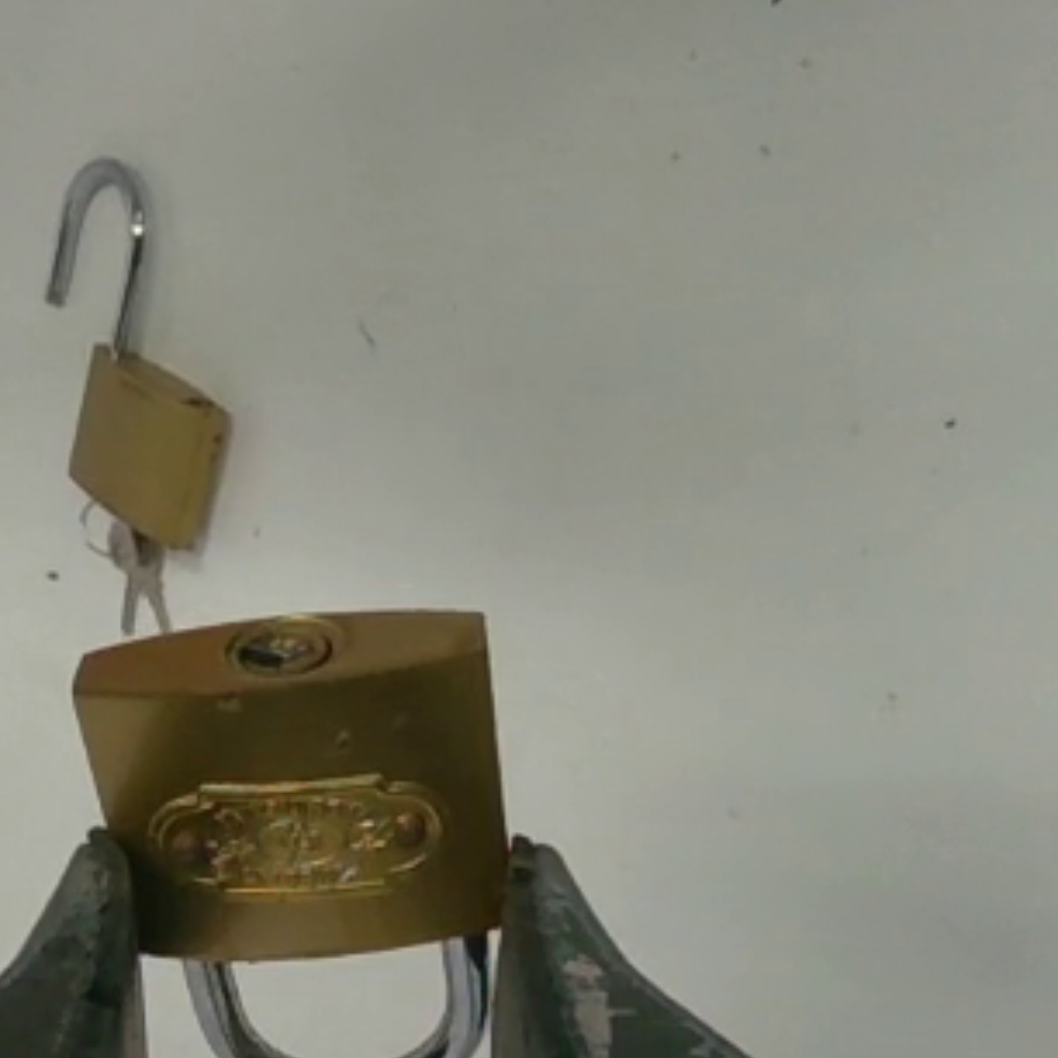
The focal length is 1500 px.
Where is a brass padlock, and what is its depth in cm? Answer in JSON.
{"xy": [295, 772], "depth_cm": 13.0}
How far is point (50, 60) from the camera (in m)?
0.542
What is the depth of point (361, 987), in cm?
10.4
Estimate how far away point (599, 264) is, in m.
0.393
